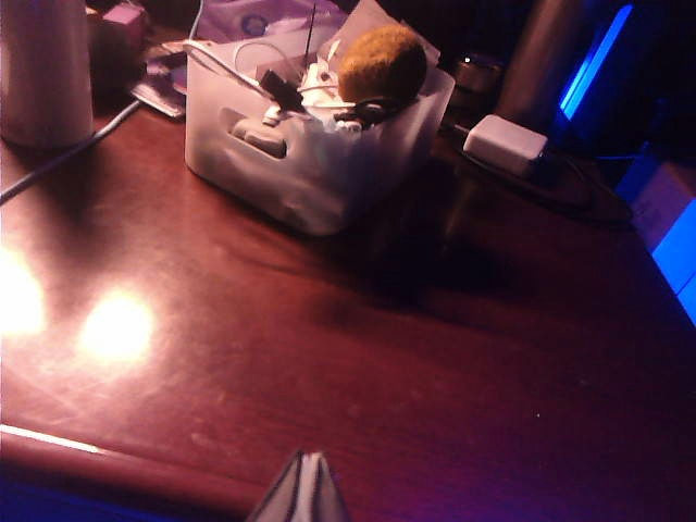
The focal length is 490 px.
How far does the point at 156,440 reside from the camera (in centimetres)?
22.4

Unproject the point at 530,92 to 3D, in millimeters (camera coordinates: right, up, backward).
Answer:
(210, 205, -601)

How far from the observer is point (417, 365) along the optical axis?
294 millimetres

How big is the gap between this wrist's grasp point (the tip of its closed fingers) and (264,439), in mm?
153

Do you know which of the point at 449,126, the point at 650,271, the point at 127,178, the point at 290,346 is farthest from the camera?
the point at 449,126

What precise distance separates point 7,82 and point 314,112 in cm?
21.6

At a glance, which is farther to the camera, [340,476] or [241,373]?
[241,373]

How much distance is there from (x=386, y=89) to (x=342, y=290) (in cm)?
14.4

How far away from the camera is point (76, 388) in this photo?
9.19 inches

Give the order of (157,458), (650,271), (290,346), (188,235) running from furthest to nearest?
(650,271)
(188,235)
(290,346)
(157,458)

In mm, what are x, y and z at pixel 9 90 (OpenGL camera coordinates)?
(-241, 119, -342)

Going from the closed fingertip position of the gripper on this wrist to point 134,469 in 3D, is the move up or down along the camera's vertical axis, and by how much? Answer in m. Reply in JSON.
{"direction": "down", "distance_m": 0.051}

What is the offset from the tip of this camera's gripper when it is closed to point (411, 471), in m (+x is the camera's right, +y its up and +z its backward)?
(0.036, -0.064, -0.147)

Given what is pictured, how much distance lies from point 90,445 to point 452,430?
17.5 cm

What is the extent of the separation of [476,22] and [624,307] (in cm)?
70.1

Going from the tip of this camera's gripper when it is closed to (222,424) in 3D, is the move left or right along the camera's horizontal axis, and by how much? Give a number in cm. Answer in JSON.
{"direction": "left", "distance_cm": 5.5}

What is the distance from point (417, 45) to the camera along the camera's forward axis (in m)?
0.355

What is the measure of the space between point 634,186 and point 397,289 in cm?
48.2

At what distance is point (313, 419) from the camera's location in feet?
0.822

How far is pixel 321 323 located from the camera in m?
0.302

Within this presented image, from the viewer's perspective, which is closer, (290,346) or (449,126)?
(290,346)

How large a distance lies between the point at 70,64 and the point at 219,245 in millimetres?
164

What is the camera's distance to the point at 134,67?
465 mm

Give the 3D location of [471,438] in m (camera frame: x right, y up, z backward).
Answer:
(0.061, -0.094, -0.264)

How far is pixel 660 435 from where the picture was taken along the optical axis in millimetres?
298

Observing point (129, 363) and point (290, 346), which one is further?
point (290, 346)

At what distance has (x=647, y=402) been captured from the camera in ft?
1.039
